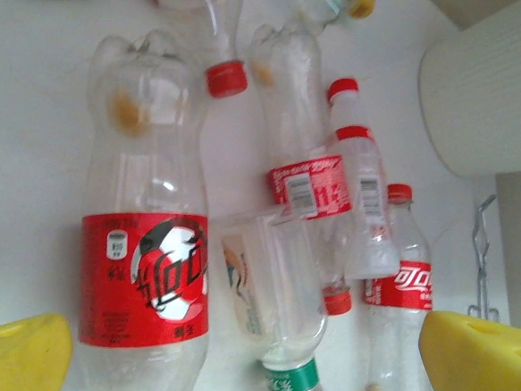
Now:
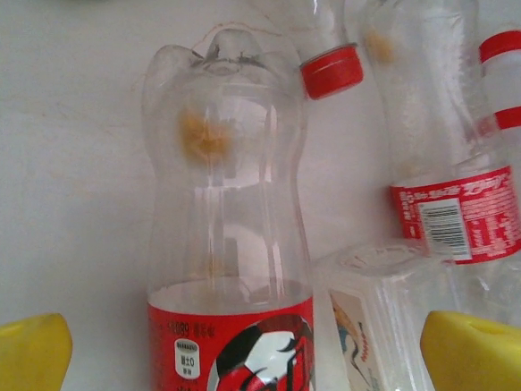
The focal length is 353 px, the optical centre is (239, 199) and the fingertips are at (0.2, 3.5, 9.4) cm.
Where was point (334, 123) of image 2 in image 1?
[228, 120]
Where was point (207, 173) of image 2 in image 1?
[136, 125]
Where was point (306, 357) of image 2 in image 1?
[202, 255]
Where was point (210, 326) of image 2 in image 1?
[136, 219]
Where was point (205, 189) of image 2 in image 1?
[134, 136]
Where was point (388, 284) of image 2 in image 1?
[262, 221]
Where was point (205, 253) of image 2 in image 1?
[133, 177]
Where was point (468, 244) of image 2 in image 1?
[315, 205]
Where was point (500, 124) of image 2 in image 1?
[339, 136]
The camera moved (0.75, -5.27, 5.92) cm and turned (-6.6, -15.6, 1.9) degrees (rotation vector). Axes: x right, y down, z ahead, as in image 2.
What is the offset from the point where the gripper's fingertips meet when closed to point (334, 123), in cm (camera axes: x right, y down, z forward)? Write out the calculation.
Same point in image 1: (228, 120)
Lens distortion: small
With the camera's turn undone = (228, 120) rotated by (6.6, 15.6, -1.9) degrees = (324, 72)
Disparity in y = 72 - 123 = -51 px
Pixels from centre = 72 - 199 = -127 px
Depth = (focal length * move down - pixels from centre * move ahead) / disparity = (353 * (-5.27) - (-127) * 5.92) / (-51) = (-1860.31 - (-751.84)) / (-51) = -1108.47 / (-51) = 21.7 cm
Right of the camera = (x - centre x) * depth / focal length = (334 - 239) * 21.7 / 353 = 5.8 cm
Down from the camera = (y - centre y) * depth / focal length = (123 - 199) * 21.7 / 353 = -4.7 cm
Offset = (right, down, depth) - fingertips = (5.8, -4.7, 21.7) - (0.2, 3.5, 9.4) = (5.6, -8.2, 12.3) cm
Between the fingers? no
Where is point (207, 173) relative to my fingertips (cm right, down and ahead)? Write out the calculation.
Same point in image 1: (136, 125)
Lens distortion: small
With the camera's turn undone = (136, 125) rotated by (6.6, 15.6, -1.9) degrees = (230, 87)
Disparity in y = 87 - 173 = -86 px
Pixels from centre = 87 - 199 = -112 px
Depth = (focal length * move down - pixels from centre * move ahead) / disparity = (353 * (-5.27) - (-112) * 5.92) / (-86) = (-1860.31 - (-663.04)) / (-86) = -1197.27 / (-86) = 13.9 cm
Right of the camera = (x - centre x) * depth / focal length = (207 - 239) * 13.9 / 353 = -1.3 cm
Down from the camera = (y - centre y) * depth / focal length = (173 - 199) * 13.9 / 353 = -1.0 cm
Offset = (right, down, depth) - fingertips = (-1.3, -1.0, 13.9) - (0.2, 3.5, 9.4) = (-1.5, -4.5, 4.5) cm
Between the fingers? no
